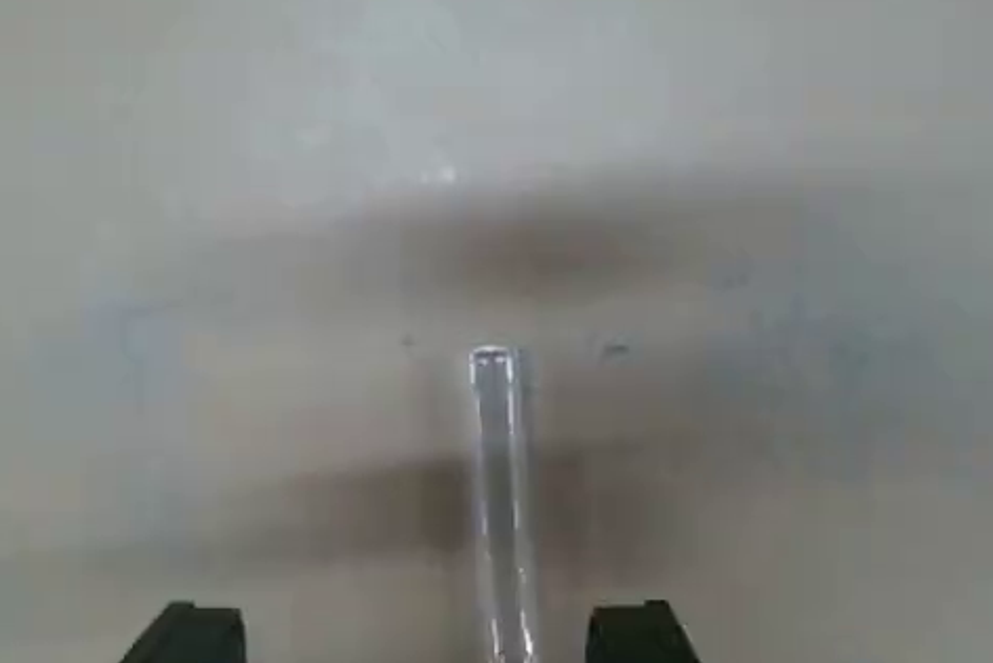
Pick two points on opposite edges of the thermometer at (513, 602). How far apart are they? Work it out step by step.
Real size ≈ 1.8 cm
Endpoints: (481, 605), (538, 601)
Size in the image = sqrt((538 - 481)^2 + (605 - 601)^2) = 57 px
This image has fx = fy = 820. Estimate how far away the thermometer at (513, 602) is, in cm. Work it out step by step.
Depth = focal length * real size / size in the image = 820 * 1.8 / 57 = 25.9 cm
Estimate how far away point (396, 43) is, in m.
0.226
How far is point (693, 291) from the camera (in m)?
0.236
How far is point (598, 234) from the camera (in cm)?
23.4
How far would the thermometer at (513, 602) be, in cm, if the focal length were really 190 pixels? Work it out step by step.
Depth = focal length * real size / size in the image = 190 * 1.8 / 57 = 6.0 cm
